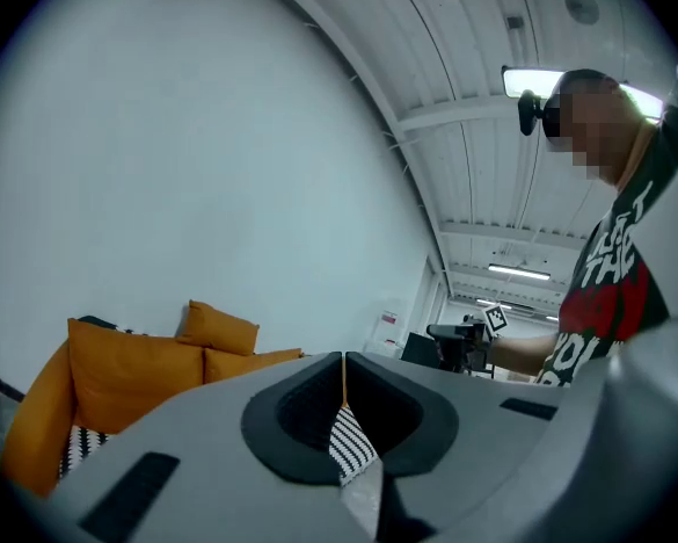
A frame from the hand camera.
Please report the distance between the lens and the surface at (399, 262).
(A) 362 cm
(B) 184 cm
B
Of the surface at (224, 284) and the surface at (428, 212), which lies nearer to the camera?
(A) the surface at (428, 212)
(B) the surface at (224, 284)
B
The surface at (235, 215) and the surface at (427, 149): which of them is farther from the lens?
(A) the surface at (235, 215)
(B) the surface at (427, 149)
B
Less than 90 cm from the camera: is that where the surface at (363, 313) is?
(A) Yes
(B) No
B
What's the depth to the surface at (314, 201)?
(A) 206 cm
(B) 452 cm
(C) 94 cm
C
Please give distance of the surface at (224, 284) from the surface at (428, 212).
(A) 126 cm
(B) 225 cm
B
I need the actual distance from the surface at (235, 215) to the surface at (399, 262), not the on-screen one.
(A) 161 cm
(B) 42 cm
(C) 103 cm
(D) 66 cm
A
